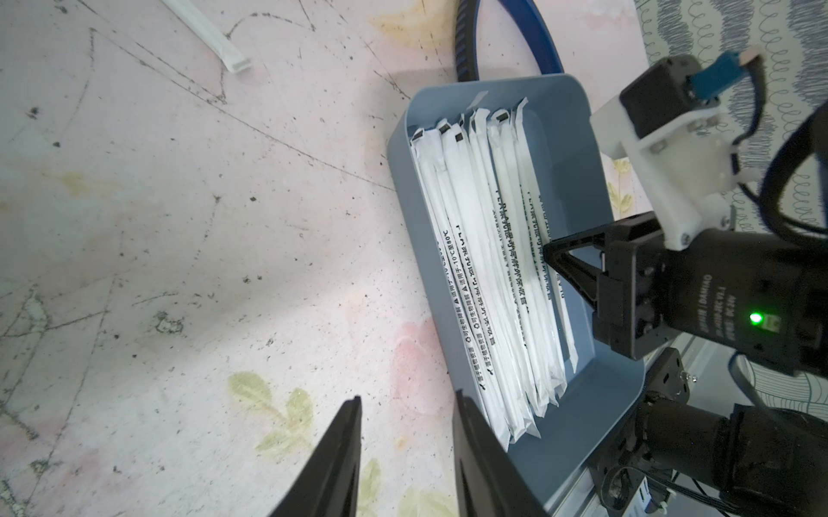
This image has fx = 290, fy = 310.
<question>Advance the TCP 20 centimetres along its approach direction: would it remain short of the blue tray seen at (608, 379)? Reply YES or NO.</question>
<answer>NO</answer>
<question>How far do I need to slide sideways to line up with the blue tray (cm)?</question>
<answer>Right 18.9 centimetres</answer>
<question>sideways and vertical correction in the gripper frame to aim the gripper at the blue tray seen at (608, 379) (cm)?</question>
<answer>Right 18.9 centimetres, then down 13.7 centimetres</answer>
